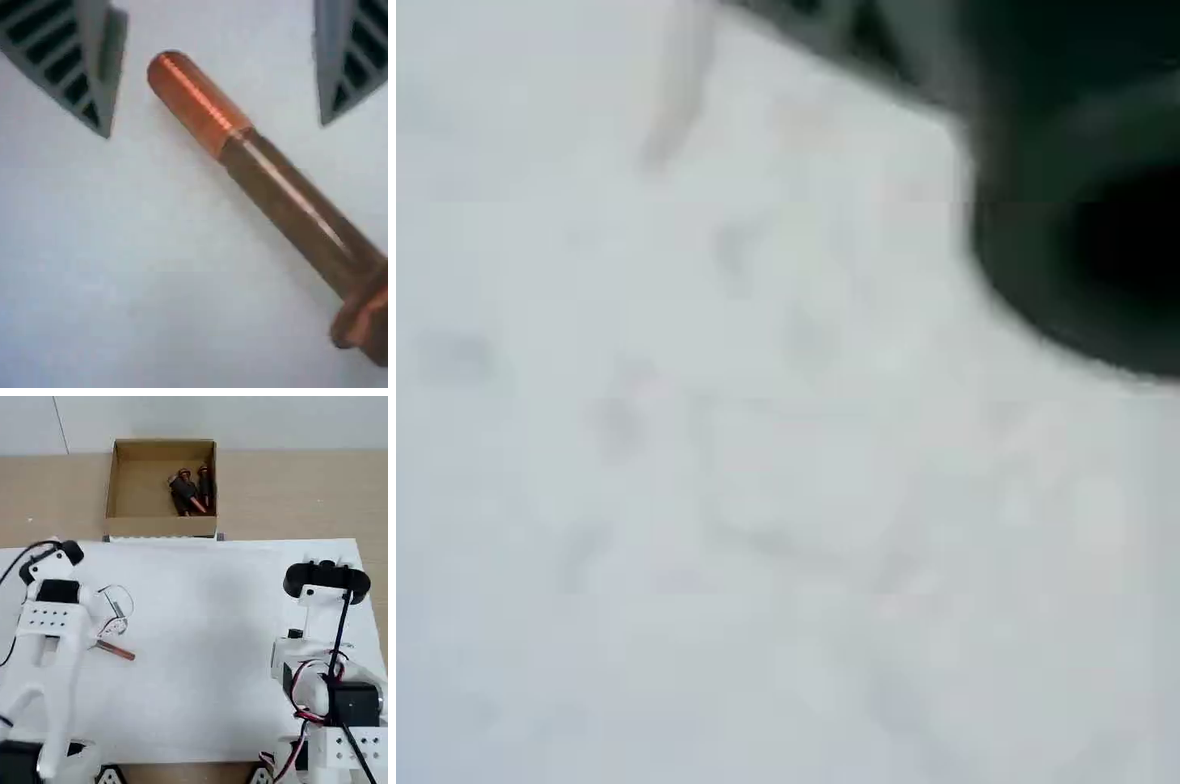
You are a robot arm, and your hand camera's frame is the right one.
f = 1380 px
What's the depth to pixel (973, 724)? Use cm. Close to 22.3 centimetres.
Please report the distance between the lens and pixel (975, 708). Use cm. I'd estimate 22.3 centimetres.
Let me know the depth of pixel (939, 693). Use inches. Approximately 8.9 inches.
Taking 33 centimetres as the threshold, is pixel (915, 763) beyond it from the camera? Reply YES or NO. NO.
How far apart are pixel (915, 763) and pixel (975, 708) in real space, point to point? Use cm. About 1.4 centimetres.
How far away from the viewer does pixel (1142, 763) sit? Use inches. The camera is 8.5 inches from pixel (1142, 763).
